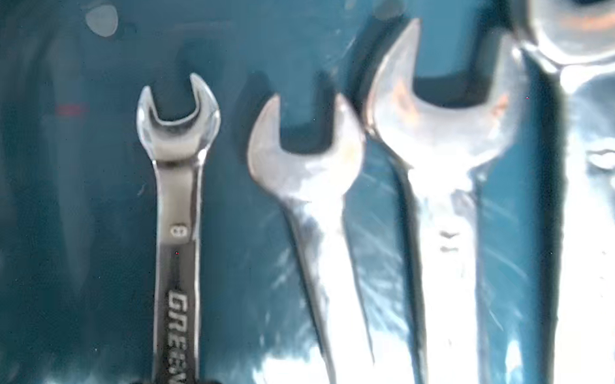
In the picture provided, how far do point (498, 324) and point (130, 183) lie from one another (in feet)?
0.28

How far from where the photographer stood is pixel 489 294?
0.362 feet

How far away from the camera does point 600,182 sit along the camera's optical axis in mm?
103

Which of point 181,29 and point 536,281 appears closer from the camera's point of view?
point 181,29

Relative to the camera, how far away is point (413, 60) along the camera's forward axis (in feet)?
0.29

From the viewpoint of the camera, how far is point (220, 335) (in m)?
0.10

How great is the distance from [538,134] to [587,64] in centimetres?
1.3

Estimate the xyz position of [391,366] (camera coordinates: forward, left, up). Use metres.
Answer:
(0.112, -0.017, -0.036)

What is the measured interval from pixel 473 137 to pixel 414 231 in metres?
0.02

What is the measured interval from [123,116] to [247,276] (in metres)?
0.04

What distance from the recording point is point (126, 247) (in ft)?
0.29

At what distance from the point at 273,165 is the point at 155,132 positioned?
0.03 meters

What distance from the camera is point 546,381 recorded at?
12.0cm

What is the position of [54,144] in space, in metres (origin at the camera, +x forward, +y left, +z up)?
(0.080, 0.051, 0.009)

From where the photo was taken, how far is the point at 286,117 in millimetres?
89

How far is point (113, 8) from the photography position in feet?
0.24

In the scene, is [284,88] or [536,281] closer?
[284,88]

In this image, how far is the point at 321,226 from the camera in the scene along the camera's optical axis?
98 millimetres

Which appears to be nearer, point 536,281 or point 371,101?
point 371,101

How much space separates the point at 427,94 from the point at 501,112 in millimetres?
13

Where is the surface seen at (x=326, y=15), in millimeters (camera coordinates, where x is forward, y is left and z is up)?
(83, -3, 31)
